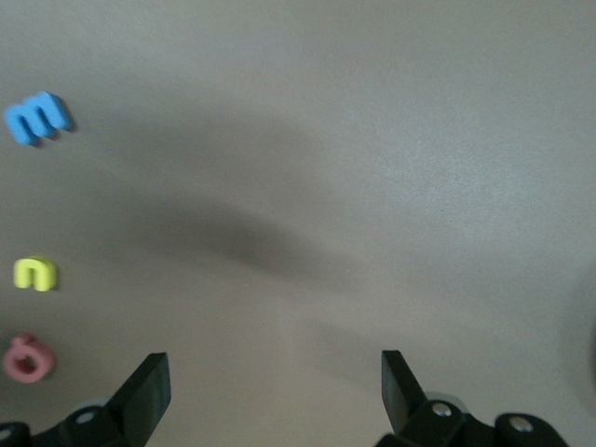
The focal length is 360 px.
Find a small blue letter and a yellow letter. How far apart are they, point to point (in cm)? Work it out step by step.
Small blue letter: at (42, 114), depth ≈ 24.0 cm
Yellow letter: at (35, 270), depth ≈ 26.1 cm
Difference in the image plane ≈ 11.0 cm
Depth difference = 26.1 − 24.0 = 2.1 cm
Straight-line distance = √(difference in the image plane² + depth difference²) = √(11.0² + 2.1²) = 11.2 cm
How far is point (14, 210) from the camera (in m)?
0.259
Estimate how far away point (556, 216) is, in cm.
25.0
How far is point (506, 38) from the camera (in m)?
0.227
